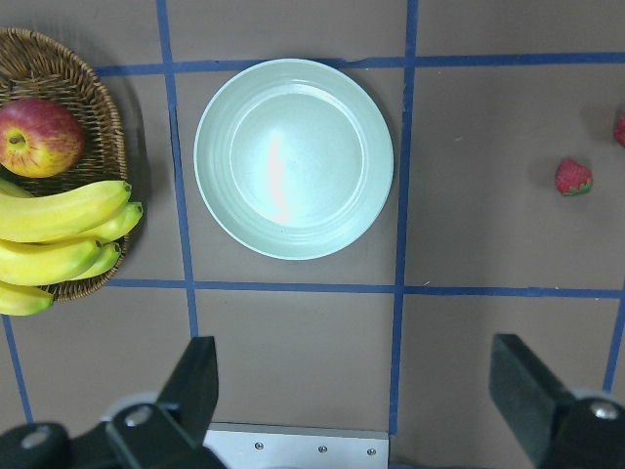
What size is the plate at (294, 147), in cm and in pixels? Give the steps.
Physical span: about 19.8 cm
Edge pixels: (293, 59), (293, 259)
Span in the image = 259 - 59 = 200 px
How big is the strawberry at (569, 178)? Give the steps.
Physical span: about 3.3 cm
Edge pixels: (557, 172), (590, 188)
Span in the image = sqrt((590 - 557)^2 + (188 - 172)^2) = 37 px
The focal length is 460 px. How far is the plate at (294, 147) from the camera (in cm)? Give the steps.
Distance from the camera = focal length * physical span / span in the image = 460 * 19.8 / 200 = 45.5 cm
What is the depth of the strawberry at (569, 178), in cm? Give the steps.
Distance from the camera = focal length * physical span / span in the image = 460 * 3.3 / 37 = 41.0 cm
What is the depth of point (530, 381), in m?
0.116
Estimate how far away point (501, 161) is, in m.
0.456
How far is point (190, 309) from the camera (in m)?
0.537
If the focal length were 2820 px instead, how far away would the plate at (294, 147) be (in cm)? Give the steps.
Distance from the camera = focal length * physical span / span in the image = 2820 * 19.8 / 200 = 279.2 cm
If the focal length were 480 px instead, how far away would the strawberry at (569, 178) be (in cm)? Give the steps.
Distance from the camera = focal length * physical span / span in the image = 480 * 3.3 / 37 = 42.8 cm
